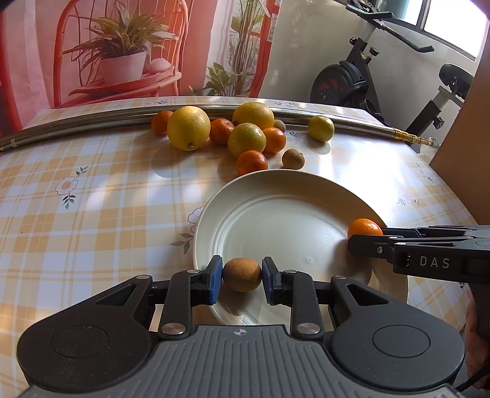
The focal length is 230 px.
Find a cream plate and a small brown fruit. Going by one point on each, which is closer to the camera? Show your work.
Cream plate: at (275, 196), depth ≈ 23.5 cm
Small brown fruit: at (242, 274), depth ≈ 14.0 cm
Compare the depths: 14.0 < 23.5
Closer: small brown fruit
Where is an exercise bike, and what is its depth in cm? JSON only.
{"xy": [361, 76], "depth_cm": 95.2}
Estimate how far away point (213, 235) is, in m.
0.184
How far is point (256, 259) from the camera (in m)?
0.188
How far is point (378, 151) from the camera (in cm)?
39.6
